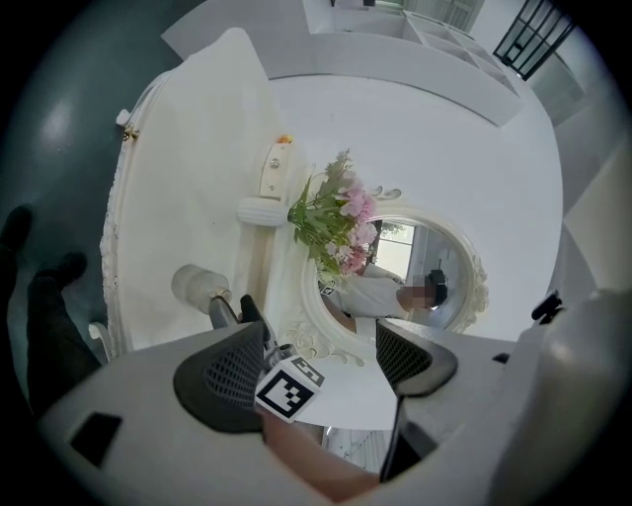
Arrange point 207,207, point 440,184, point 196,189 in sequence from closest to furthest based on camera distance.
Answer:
point 196,189
point 207,207
point 440,184

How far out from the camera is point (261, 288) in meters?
0.42

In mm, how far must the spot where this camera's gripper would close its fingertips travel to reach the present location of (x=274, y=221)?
256

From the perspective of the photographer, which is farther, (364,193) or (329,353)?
(329,353)

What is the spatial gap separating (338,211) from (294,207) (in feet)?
0.32

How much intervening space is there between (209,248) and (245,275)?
0.16 meters

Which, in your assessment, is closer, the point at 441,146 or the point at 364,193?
the point at 364,193

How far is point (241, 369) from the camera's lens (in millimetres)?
59

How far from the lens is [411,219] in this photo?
1.424 feet

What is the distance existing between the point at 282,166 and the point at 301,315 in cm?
45.4

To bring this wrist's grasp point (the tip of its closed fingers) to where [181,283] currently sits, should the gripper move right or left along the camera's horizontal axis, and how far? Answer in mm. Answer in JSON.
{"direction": "left", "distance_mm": 233}

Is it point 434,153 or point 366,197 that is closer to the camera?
point 366,197

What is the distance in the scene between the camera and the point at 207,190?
0.22 meters

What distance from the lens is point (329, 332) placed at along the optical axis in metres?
0.46

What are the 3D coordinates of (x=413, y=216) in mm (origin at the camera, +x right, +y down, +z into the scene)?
(305, -107, 424)

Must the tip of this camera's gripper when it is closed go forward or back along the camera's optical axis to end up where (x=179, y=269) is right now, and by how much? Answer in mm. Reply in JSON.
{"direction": "forward", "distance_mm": 82}

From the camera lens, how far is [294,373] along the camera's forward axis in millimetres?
143

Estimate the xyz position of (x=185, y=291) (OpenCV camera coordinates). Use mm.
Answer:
(-218, 67, 193)

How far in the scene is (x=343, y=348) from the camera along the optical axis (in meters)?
0.45

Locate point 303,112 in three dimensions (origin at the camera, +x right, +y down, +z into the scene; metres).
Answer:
(-0.061, -0.595, 0.504)

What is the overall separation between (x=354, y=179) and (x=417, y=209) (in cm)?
31.0

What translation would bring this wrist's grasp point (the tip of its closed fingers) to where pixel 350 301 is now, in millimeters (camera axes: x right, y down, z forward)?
(111, 137, 416)

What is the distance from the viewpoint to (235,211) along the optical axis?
1.012ft

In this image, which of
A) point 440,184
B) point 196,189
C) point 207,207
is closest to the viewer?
point 196,189

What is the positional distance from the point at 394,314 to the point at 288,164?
0.61 metres

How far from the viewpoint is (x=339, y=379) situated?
0.47 m

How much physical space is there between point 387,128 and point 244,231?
640mm
